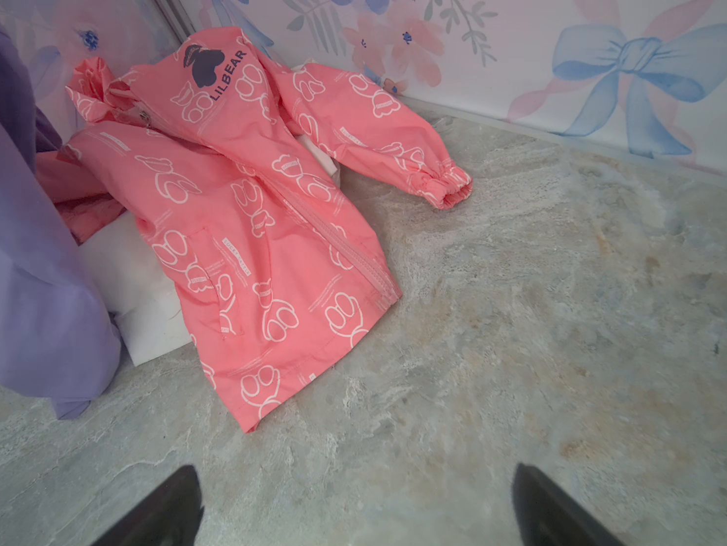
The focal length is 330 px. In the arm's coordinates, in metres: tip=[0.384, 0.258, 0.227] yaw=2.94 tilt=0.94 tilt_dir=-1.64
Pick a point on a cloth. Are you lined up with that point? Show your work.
Cloth: pixel (50, 343)
Spot straight below the gripper: (398, 473)
Error right in the picture ≈ -0.305 m
Error up in the picture ≈ 0.103 m
Picture right, in the arm's axes = (cos(yaw), sin(yaw)) = (cos(2.94), sin(2.94)) = (-0.980, 0.200)
Picture up, in the arm's axes = (-sin(yaw), cos(yaw)) = (-0.200, -0.980)
Move = error right × picture right + error up × picture up = -0.305 × (-0.980, 0.200) + 0.103 × (-0.200, -0.980) = (0.278, -0.162) m
New position = tip + move = (0.384, 0.258) + (0.278, -0.162) = (0.662, 0.096) m
Length of the move = √(0.278² + (-0.162)²) = 0.322 m
Lined up (within 0.02 m)? 0.322 ≥ 0.02, so no
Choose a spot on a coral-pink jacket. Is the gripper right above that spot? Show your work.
Coral-pink jacket: pixel (269, 253)
Spot straight below the gripper: (398, 473)
Error right in the picture ≈ -0.114 m
Error up in the picture ≈ 0.187 m
Picture right, in the arm's axes = (cos(yaw), sin(yaw)) = (cos(2.94), sin(2.94)) = (-0.980, 0.200)
Picture up, in the arm's axes = (-sin(yaw), cos(yaw)) = (-0.200, -0.980)
Move = error right × picture right + error up × picture up = -0.114 × (-0.980, 0.200) + 0.187 × (-0.200, -0.980) = (0.074, -0.206) m
New position = tip + move = (0.384, 0.258) + (0.074, -0.206) = (0.458, 0.052) m
Length of the move = √(0.074² + (-0.206)²) = 0.219 m
Lined up (within 0.02 m)? 0.219 ≥ 0.02, so no
